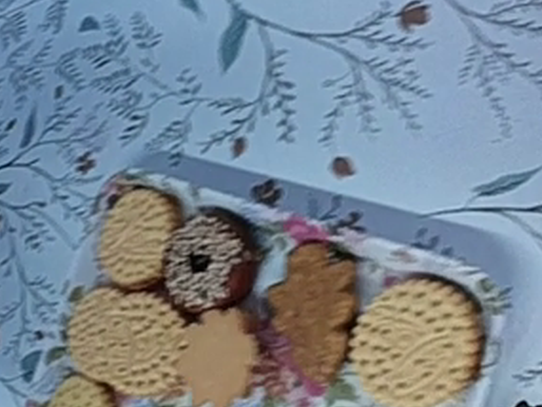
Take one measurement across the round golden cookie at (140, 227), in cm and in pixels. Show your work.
Actual size: about 4.9 cm
Edge pixels: (119, 286), (153, 191)
Apparent size = sqrt((153 - 119)^2 + (286 - 191)^2) = 101 px
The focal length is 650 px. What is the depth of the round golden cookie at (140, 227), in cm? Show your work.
Distance = focal length * actual size / apparent size = 650 * 4.9 / 101 = 31.5 cm
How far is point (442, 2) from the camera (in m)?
0.270
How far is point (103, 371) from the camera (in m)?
0.291
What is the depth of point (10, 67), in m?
0.458
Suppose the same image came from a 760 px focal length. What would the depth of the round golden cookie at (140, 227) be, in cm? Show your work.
Distance = focal length * actual size / apparent size = 760 * 4.9 / 101 = 36.9 cm
